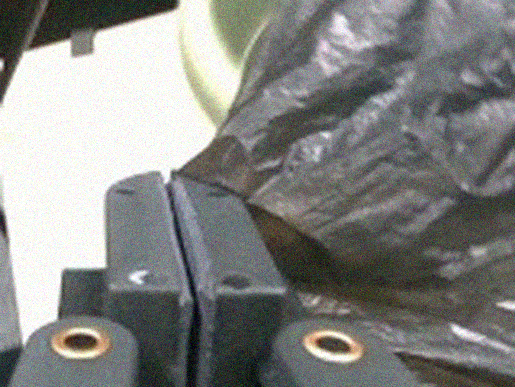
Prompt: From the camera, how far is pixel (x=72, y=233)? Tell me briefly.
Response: 39.7 centimetres.

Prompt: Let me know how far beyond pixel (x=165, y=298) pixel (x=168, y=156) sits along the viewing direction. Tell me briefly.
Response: 37.3 centimetres.

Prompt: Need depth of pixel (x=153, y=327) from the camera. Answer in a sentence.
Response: The camera is 7.9 centimetres from pixel (x=153, y=327).

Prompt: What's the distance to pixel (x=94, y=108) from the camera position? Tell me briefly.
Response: Depth: 50.2 centimetres.

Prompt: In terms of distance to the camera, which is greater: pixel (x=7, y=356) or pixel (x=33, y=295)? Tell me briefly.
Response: Probably pixel (x=7, y=356).

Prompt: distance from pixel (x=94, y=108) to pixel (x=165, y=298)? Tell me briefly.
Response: roughly 44.3 centimetres

